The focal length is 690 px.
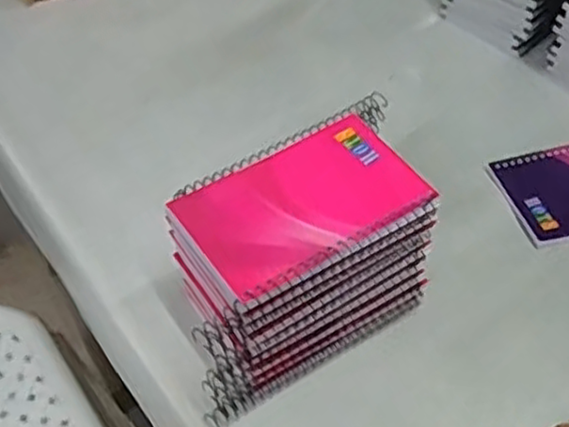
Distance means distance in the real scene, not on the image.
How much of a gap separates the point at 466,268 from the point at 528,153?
137 millimetres

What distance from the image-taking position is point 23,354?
0.72m

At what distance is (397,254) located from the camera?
0.40 m

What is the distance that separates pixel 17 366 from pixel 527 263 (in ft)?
1.70

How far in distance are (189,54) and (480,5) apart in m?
0.28

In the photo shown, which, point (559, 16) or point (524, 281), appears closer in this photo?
point (524, 281)

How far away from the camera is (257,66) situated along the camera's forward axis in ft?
2.10

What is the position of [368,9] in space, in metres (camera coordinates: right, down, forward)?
(0.088, -0.215, 0.728)

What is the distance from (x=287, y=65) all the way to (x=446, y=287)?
0.29 meters

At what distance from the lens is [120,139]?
0.57 meters

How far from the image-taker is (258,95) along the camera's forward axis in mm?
621

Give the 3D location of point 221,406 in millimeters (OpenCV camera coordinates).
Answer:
(-36, 111, 399)

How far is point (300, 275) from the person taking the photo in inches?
13.87

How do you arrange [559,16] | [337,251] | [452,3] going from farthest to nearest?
[452,3] → [559,16] → [337,251]

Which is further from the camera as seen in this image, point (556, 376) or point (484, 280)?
point (484, 280)

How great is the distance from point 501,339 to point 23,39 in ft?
1.66

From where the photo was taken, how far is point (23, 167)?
1.718ft

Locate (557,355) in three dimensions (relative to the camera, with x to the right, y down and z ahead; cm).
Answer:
(17.0, 8.8, 42.8)

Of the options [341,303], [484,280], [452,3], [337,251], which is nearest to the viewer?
[337,251]

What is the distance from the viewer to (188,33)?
0.64m

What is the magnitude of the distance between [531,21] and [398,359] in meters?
0.36

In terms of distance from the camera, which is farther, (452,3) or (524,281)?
(452,3)

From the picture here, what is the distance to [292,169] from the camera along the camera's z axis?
0.40m
